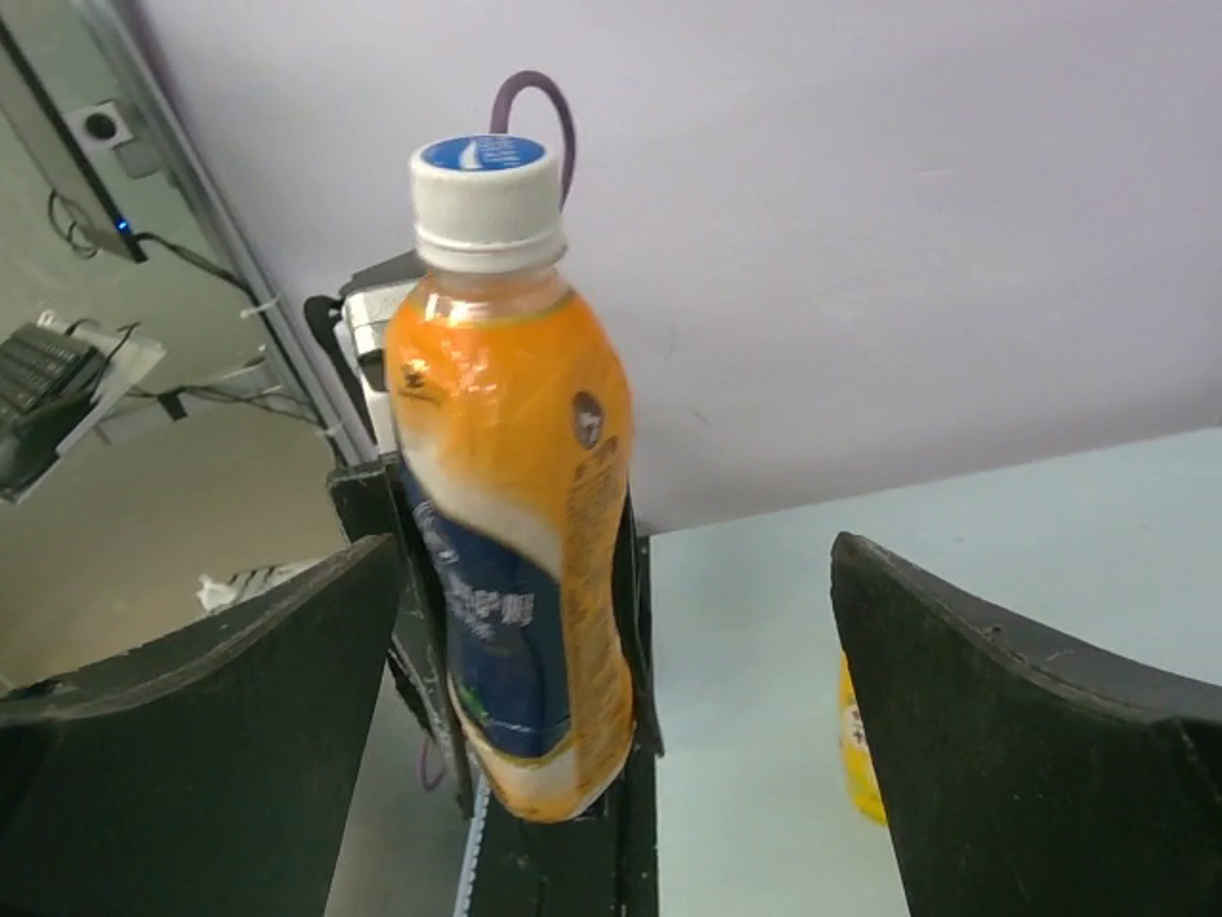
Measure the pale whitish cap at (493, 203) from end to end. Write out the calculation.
Real size ≈ 3.0 cm
Edge pixels: (415, 210), (559, 198)
Size in the image = sqrt((559 - 415)^2 + (210 - 198)^2) = 144 px
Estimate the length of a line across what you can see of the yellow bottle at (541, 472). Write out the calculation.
Real size ≈ 5.3 cm
Edge pixels: (410, 497), (628, 457)
Size in the image = sqrt((628 - 410)^2 + (497 - 457)^2) = 222 px
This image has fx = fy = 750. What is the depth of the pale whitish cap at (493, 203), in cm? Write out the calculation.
Distance = focal length * real size / size in the image = 750 * 3.0 / 144 = 15.6 cm
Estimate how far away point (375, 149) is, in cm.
72.4
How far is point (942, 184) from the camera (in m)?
0.726
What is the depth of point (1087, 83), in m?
0.673
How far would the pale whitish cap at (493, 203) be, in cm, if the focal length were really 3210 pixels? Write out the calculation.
Distance = focal length * real size / size in the image = 3210 * 3.0 / 144 = 66.9 cm
